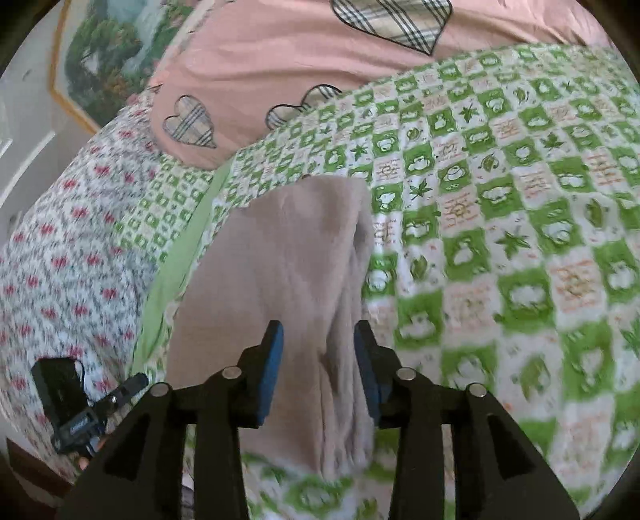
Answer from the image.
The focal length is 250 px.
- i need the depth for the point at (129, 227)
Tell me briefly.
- Approximately 591 mm.
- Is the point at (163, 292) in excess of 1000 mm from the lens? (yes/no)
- no
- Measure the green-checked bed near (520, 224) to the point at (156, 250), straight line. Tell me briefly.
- Best guess: 809 mm.
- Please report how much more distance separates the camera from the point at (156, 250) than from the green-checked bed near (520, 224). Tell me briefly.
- Around 497 mm, I think.
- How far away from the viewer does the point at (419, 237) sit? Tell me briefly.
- 209 mm from the camera.
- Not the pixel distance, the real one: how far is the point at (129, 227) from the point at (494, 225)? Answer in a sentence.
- The distance is about 845 mm.
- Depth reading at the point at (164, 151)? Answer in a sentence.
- It's roughly 678 mm from the lens.
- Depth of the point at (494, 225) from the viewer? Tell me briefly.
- Somewhere near 154 mm.
